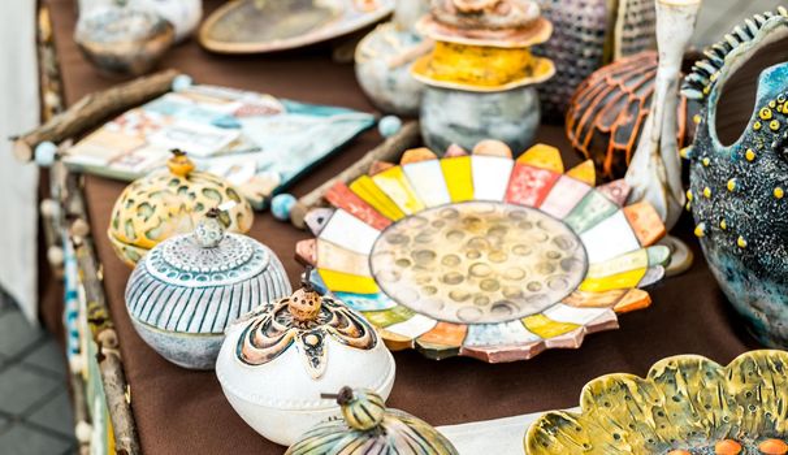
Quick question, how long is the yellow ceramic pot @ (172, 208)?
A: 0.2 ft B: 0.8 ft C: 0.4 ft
C
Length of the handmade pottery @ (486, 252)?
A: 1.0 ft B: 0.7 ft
A
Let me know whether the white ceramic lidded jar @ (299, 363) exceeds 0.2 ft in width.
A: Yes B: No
A
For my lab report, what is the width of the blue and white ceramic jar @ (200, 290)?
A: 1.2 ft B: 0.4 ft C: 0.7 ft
B
